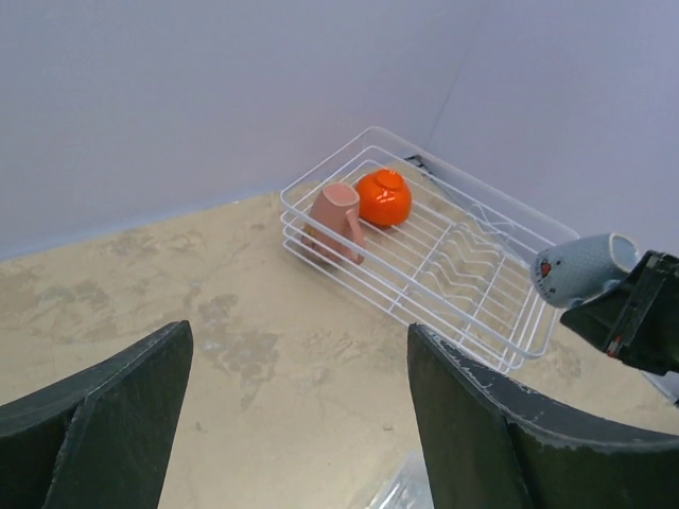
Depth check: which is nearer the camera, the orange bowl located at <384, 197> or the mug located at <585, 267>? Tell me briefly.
Pretty sure it's the mug.
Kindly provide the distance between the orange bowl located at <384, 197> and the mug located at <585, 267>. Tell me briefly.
roughly 36.3 cm
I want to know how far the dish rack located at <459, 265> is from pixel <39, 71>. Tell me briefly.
66.6 cm
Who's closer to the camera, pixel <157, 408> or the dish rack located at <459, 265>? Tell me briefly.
Pixel <157, 408> is closest.
